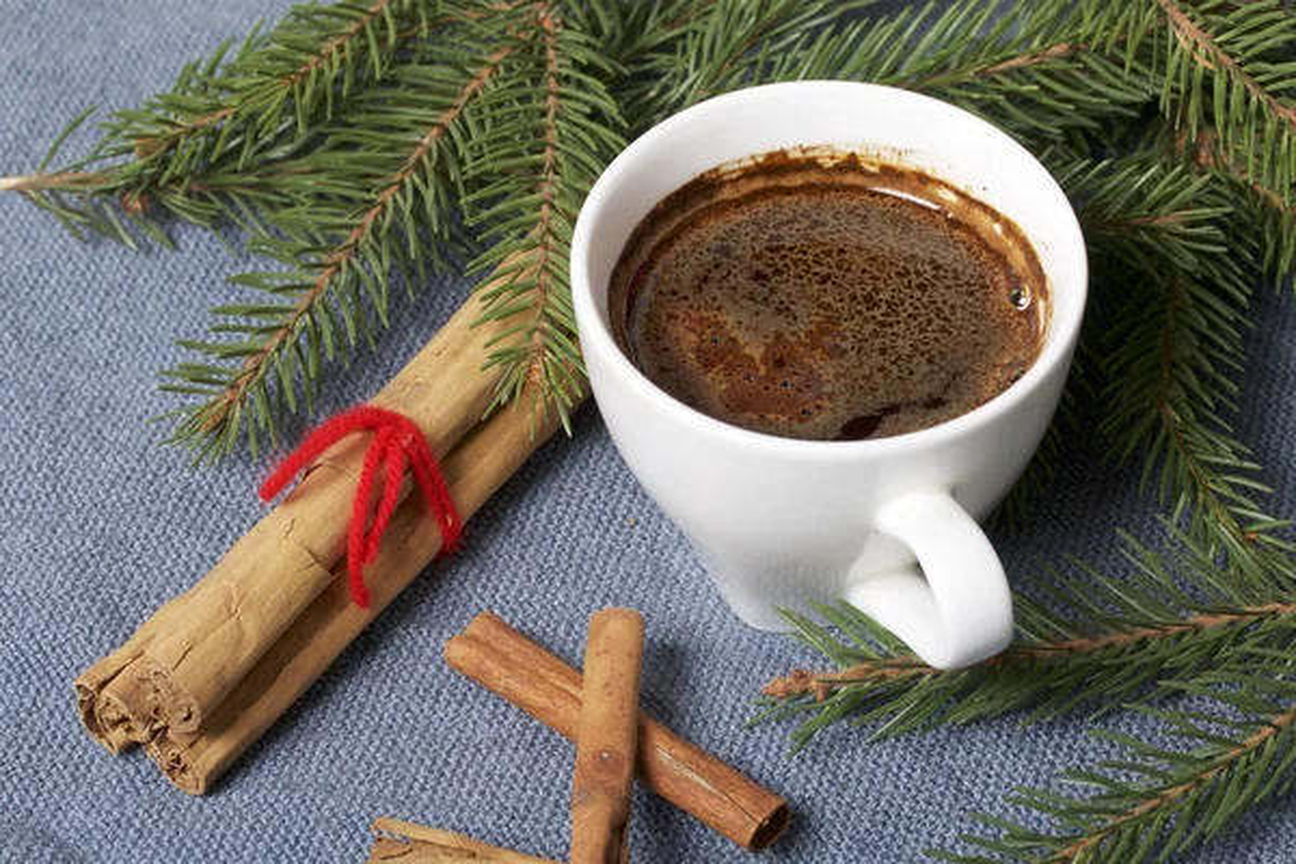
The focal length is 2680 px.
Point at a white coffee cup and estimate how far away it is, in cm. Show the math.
Pixel: (839, 484)
Edges: (774, 87), (929, 662)
Apparent size = sqrt((929 - 774)^2 + (662 - 87)^2) = 596 px
True size ≈ 9.6 cm
Distance from the camera = focal length * true size / apparent size = 2680 * 9.6 / 596 = 43.2 cm
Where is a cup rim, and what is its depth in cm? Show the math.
Pixel: (826, 448)
Edges: (571, 262), (1081, 305)
Apparent size = sqrt((1081 - 571)^2 + (305 - 262)^2) = 512 px
True size ≈ 8.1 cm
Distance from the camera = focal length * true size / apparent size = 2680 * 8.1 / 512 = 42.4 cm
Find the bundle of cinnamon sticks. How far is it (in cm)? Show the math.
Pixel: (301, 579)
Edges: (115, 752), (508, 320)
Apparent size = sqrt((508 - 115)^2 + (752 - 320)^2) = 584 px
True size ≈ 10.1 cm
Distance from the camera = focal length * true size / apparent size = 2680 * 10.1 / 584 = 46.3 cm
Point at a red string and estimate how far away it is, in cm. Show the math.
Pixel: (394, 465)
Edges: (327, 422), (446, 551)
Apparent size = sqrt((446 - 327)^2 + (551 - 422)^2) = 176 px
True size ≈ 3.1 cm
Distance from the camera = focal length * true size / apparent size = 2680 * 3.1 / 176 = 47.2 cm
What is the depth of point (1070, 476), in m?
0.493
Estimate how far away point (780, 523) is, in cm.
42.7
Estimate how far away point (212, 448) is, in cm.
49.2
